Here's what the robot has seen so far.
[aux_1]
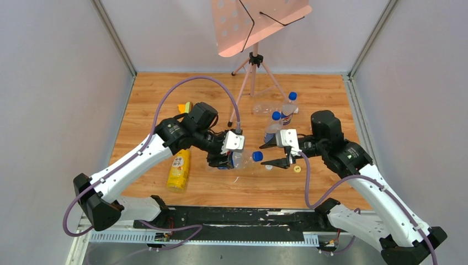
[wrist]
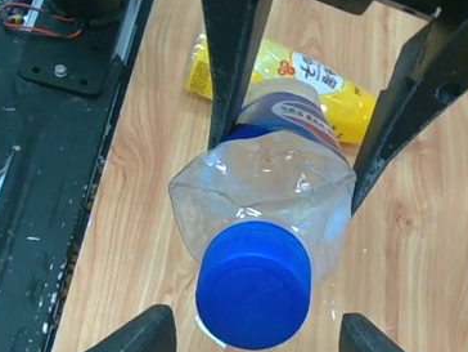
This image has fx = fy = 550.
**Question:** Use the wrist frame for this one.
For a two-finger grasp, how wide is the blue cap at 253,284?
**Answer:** 2.9 cm wide.

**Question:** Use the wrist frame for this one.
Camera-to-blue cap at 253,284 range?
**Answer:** Estimated at 13.6 cm.

